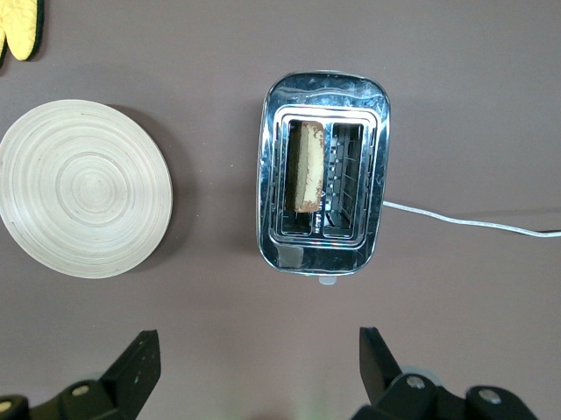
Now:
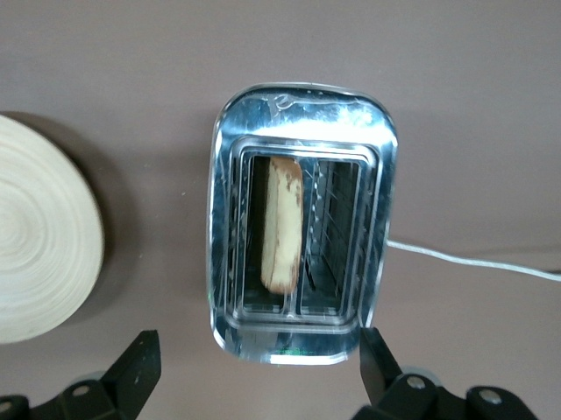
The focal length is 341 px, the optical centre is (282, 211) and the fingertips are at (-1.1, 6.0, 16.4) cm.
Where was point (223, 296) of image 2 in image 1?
[268, 220]
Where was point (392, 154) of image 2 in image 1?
[387, 117]
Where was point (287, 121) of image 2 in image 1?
[313, 95]
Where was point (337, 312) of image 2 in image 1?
[350, 237]
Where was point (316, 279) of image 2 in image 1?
[335, 221]
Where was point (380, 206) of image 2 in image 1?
[379, 155]
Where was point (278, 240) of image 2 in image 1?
[308, 170]
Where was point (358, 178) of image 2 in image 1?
[363, 135]
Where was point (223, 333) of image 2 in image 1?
[268, 250]
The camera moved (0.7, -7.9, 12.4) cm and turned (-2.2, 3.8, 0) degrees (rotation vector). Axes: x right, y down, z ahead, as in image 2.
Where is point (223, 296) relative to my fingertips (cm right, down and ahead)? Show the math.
In image 1: (268, 220)
Lens distortion: small
Corrected for the turn = (268, 220) rotated by (2.2, -3.8, 0) degrees = (245, 207)
Disparity in y = 207 - 296 = -89 px
Pixels from centre = 207 - 211 = -4 px
Depth = (focal length · move down - pixels from centre · move ahead) / disparity = (341 · (-7.9) - (-4) · 12.4) / (-89) = (-2693.9 - (-49.6)) / (-89) = -2644.3 / (-89) = 29.7 cm
Right of the camera = (x - centre x) · depth / focal length = (223 - 282) · 29.7 / 341 = -5.1 cm
Down from the camera = (y - centre y) · depth / focal length = (296 - 211) · 29.7 / 341 = 7.4 cm
Offset = (right, down, depth) - fingertips = (-5.1, 7.4, 29.7) - (-1.1, 6.0, 16.4) = (-4.0, 1.4, 13.3) cm
Would the fingertips close on that exact spot? no
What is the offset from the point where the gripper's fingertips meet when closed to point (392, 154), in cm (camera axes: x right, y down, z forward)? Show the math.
In image 1: (387, 117)
Lens distortion: small
Corrected for the turn = (387, 117) rotated by (2.2, -3.8, 0) degrees = (364, 105)
Disparity in y = 105 - 154 = -49 px
Pixels from centre = 105 - 211 = -106 px
Depth = (focal length · move down - pixels from centre · move ahead) / disparity = (341 · (-7.9) - (-106) · 12.4) / (-49) = (-2693.9 - (-1314.4)) / (-49) = -1379.5 / (-49) = 28.2 cm
Right of the camera = (x - centre x) · depth / focal length = (392 - 282) · 28.2 / 341 = 9.1 cm
Down from the camera = (y - centre y) · depth / focal length = (154 - 211) · 28.2 / 341 = -4.7 cm
Offset = (right, down, depth) - fingertips = (9.1, -4.7, 28.2) - (-1.1, 6.0, 16.4) = (10.2, -10.7, 11.8) cm
Would the fingertips close on that exact spot? no
